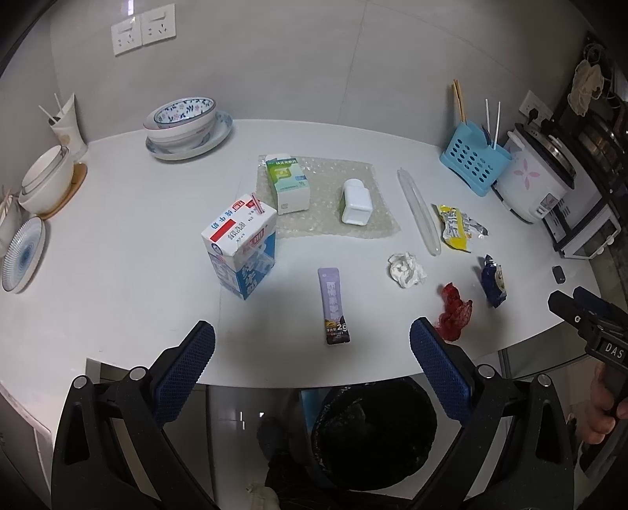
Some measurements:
Operator: What is the distance between the milk carton at (240, 245) and the purple sachet at (334, 311), measured point to point? Tell me briefly.
Robot: About 14.5 centimetres.
Operator: Depth-wise, which is further back, the green box at (287, 184) or the milk carton at (240, 245)? Tell me briefly.
Robot: The green box, I'd say.
Operator: The black-lined bin at (373, 432) vs the white table at (118, 243): how much deeper into the scene is the first? Tell me briefly.
Robot: 27.4 centimetres farther.
Operator: I wonder if the white bottle at (355, 202) is further away from the camera than the spot at pixel (442, 416).
Robot: no
Operator: Is the spot at pixel (123, 143) or is the purple sachet at (334, 311) the farther one from the camera? Tell me briefly.
Robot: The spot at pixel (123, 143) is farther.
Operator: Out of the spot at pixel (459, 251) and the crumpled tissue at (405, 269), which one is the farther away? Tell me briefly.
Robot: It's the spot at pixel (459, 251).
Operator: How much is the distance from the white bottle at (355, 202) to the green box at (287, 184)? Tell me briefly.
Robot: Best guess: 9.9 centimetres.
